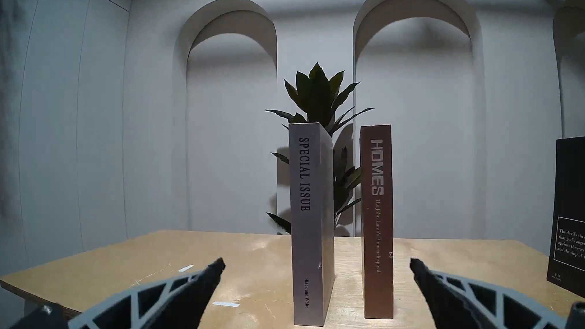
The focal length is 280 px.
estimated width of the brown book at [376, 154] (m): 0.04
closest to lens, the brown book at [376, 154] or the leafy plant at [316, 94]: brown book
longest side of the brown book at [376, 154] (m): 0.27
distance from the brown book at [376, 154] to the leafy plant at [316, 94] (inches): 46
